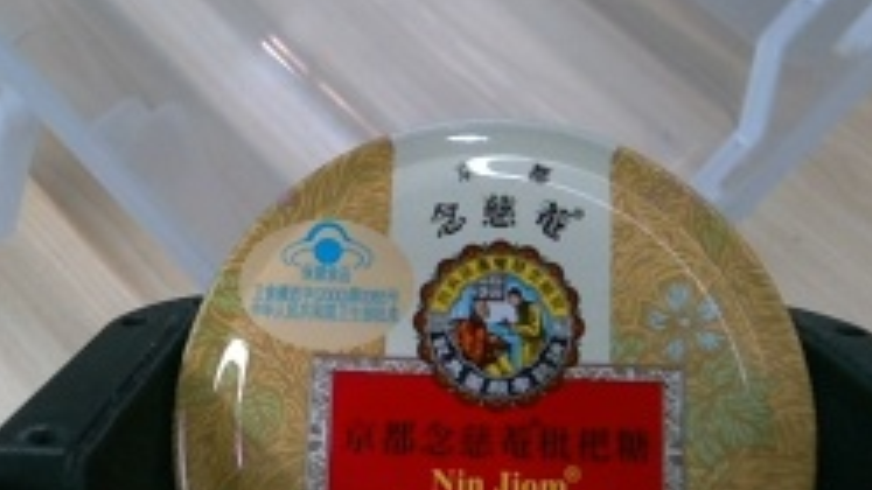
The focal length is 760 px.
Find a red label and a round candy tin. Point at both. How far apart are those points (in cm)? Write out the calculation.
Red label: at (450, 470), depth ≈ 7.1 cm
Round candy tin: at (499, 439), depth ≈ 7.1 cm
Difference in the image plane ≈ 0.5 cm
Depth difference = 7.1 - 7.1 = 0.0 cm
Straight-line distance = √(difference in the image plane² + depth difference²) = √(0.5² + 0.0²) = 0.5 cm
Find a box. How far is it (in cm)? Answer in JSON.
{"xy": [225, 19], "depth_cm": 27.6}
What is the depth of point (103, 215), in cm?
25.1
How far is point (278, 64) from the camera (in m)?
0.271
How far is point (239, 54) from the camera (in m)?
0.272
